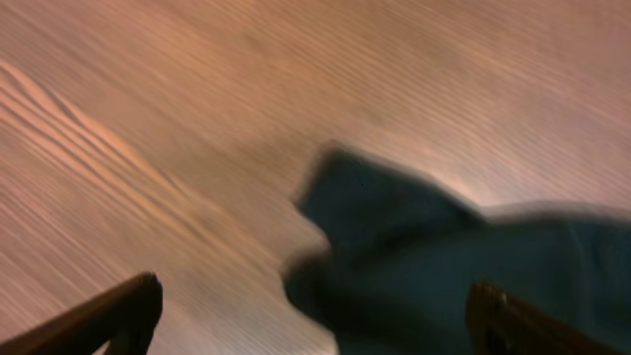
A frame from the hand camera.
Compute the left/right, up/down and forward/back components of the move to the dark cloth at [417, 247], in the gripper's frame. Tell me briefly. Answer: Move 0.069m right, 0.066m down and 0.105m forward.
